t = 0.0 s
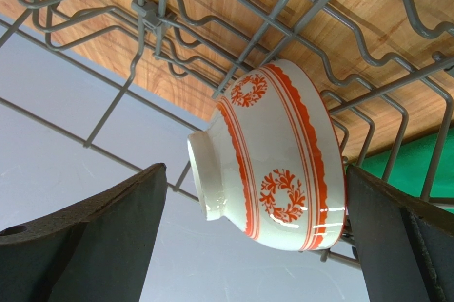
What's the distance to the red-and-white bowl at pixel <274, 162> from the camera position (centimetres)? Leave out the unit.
14.2
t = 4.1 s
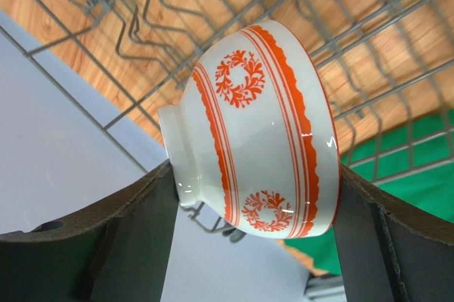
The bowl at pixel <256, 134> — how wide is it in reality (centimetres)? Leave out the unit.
6.8
